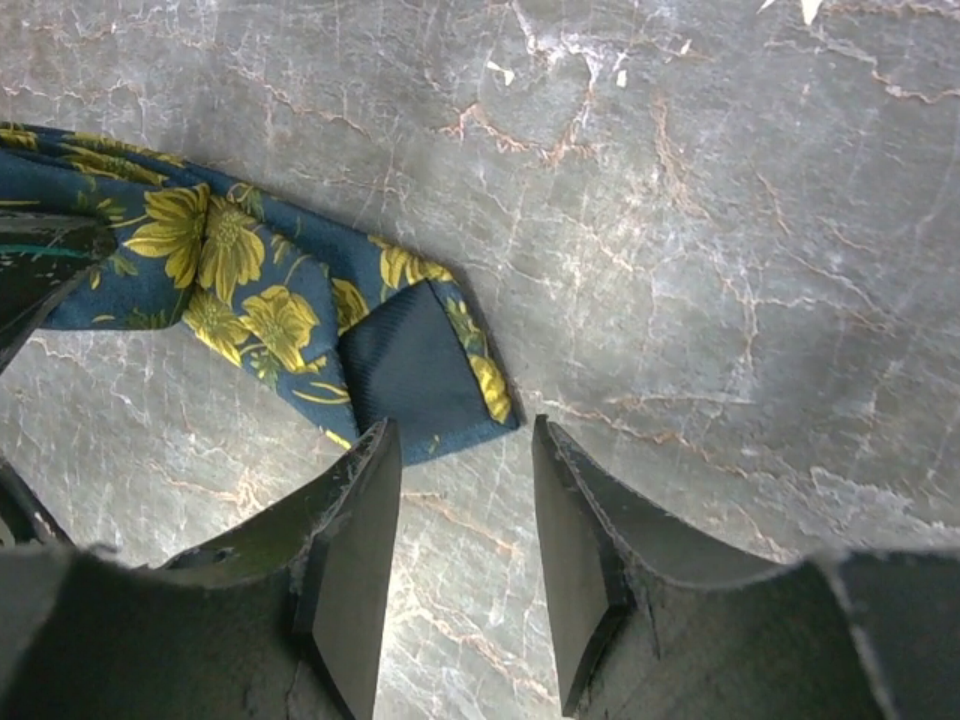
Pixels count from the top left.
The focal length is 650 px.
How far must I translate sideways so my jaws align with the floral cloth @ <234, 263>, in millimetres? Left: 77 millimetres
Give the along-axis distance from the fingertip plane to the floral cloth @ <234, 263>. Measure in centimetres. Roughly 8.0 centimetres
